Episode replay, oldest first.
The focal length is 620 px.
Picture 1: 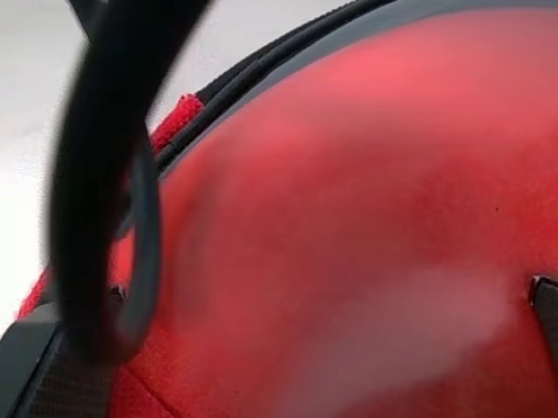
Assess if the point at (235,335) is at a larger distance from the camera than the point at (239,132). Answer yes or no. No
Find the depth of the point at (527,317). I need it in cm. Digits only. 10.4
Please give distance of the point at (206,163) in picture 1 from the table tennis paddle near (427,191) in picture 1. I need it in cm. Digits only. 4.1
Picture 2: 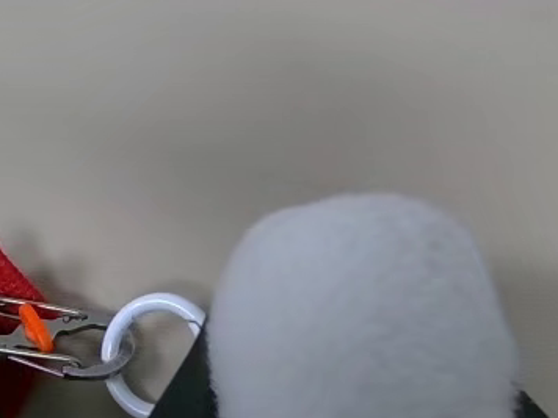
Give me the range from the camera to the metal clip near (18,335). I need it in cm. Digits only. 11.3
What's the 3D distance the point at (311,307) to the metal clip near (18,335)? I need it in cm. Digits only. 7.4
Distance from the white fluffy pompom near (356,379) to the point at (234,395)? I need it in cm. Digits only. 1.4
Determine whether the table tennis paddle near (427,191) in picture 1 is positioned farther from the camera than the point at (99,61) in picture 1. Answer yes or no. Yes
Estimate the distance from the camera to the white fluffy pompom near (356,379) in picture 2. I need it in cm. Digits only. 5.9
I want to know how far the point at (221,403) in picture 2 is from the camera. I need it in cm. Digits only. 6.6
